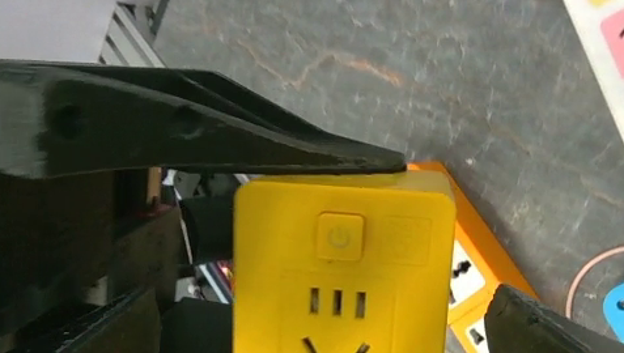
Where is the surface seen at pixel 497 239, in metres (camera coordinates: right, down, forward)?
(0.124, 0.042, 0.369)

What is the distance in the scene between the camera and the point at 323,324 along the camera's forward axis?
0.152 metres

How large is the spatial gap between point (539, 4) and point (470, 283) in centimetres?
17.5

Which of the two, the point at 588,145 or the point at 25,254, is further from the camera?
the point at 588,145

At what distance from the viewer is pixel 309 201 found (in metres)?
0.150

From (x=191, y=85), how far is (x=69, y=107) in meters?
0.065

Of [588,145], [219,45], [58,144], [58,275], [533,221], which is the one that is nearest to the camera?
[58,144]

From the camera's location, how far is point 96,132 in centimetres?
12.7

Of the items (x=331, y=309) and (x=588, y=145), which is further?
(x=588, y=145)

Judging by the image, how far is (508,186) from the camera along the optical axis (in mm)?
364

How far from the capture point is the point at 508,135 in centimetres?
36.2

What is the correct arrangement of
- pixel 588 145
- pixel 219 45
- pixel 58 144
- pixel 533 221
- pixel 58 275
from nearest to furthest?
pixel 58 144, pixel 58 275, pixel 588 145, pixel 533 221, pixel 219 45

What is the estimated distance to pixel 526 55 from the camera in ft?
1.159

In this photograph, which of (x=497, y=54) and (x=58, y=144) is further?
(x=497, y=54)

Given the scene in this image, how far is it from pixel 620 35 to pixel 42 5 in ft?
1.876

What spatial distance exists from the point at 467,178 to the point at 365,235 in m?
0.254

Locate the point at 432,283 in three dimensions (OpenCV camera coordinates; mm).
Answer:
(31, 28, 144)

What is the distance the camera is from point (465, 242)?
1.155 ft

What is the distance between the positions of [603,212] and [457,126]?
0.110m

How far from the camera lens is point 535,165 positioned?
0.351m

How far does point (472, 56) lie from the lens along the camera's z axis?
1.241 feet

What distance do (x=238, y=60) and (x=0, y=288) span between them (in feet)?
1.432

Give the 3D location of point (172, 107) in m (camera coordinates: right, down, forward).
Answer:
(-0.034, -0.017, 0.142)
